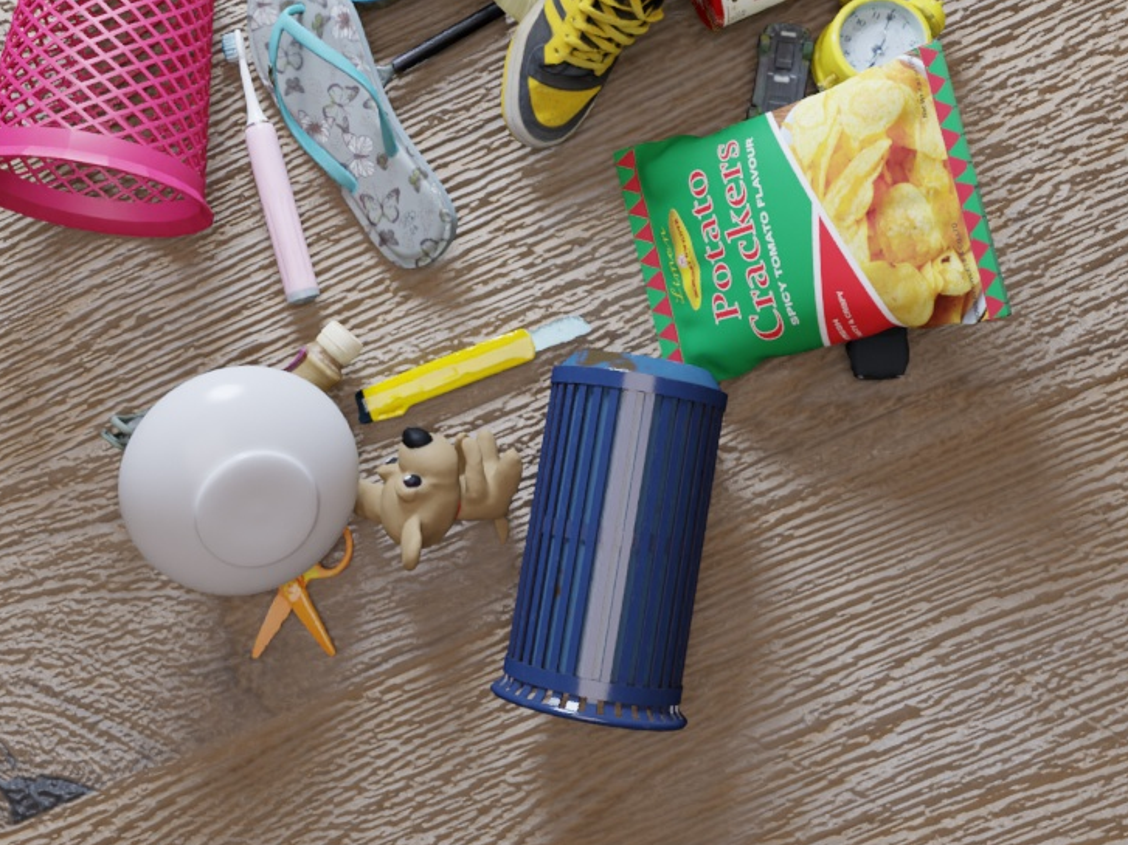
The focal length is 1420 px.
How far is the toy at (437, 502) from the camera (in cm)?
105.4
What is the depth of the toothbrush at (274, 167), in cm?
110.9
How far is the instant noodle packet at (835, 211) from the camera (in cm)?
103.0
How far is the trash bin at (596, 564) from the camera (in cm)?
101.7
